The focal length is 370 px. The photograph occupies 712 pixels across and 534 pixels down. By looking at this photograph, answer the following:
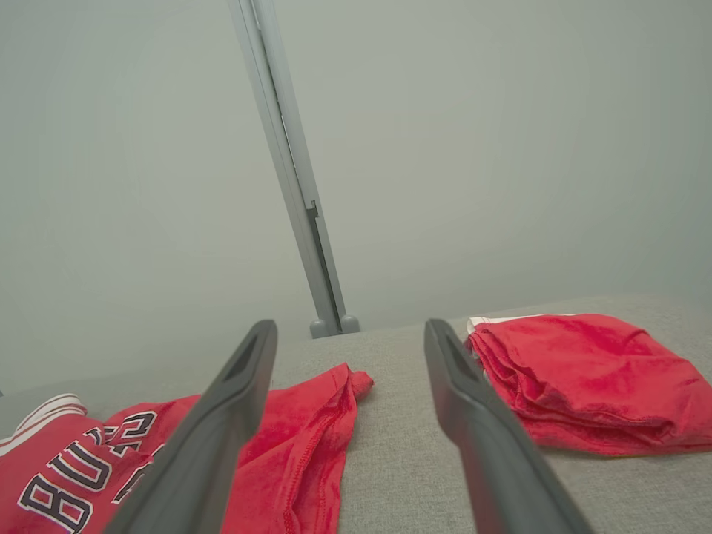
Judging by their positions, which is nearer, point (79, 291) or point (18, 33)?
point (18, 33)

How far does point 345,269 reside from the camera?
0.788m

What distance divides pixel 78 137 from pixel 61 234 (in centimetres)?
22.0

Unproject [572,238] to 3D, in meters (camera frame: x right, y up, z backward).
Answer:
(0.422, 0.055, -0.735)

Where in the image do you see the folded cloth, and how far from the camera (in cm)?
(595,386), 26.7 cm

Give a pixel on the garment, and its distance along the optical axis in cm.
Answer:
[113, 468], 28.6 cm

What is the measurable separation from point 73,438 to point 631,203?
35.67 inches

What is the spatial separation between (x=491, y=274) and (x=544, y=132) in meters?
0.277

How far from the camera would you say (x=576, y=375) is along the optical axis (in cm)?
27.7

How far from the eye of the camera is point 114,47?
0.646m

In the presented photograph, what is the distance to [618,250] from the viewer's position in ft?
2.422

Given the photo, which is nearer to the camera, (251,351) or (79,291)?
(251,351)

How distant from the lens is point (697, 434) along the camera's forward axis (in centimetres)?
22.8

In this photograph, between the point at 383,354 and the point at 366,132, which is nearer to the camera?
the point at 383,354

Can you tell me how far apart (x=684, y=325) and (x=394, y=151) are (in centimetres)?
49.8

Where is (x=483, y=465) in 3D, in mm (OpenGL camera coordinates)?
(23, -36, -65)

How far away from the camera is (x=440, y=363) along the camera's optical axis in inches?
3.51

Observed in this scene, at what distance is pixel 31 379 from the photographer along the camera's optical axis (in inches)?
36.50

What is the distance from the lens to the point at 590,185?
69.7cm
